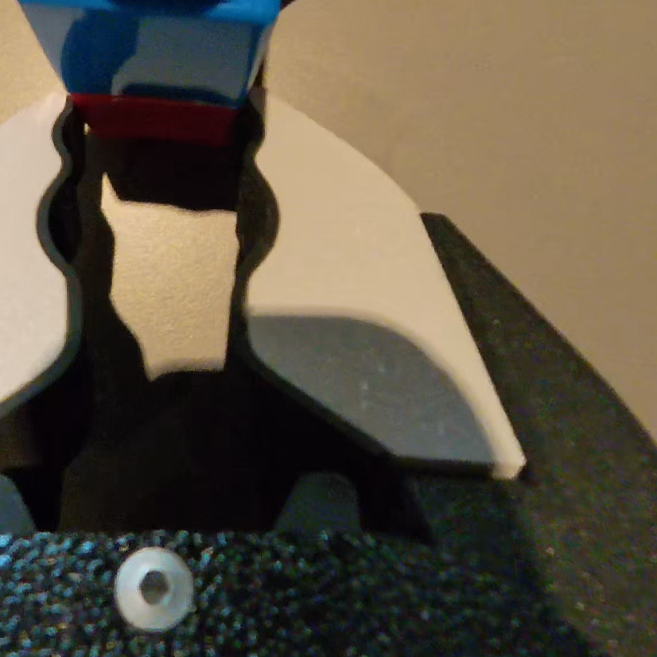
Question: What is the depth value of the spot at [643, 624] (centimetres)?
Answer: approximately 6.9 centimeters

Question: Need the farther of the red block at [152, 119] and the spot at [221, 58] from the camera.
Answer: the red block at [152, 119]

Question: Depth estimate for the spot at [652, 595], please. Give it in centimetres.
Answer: approximately 7.0 centimeters

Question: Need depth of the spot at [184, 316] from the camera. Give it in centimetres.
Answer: approximately 14.1 centimeters

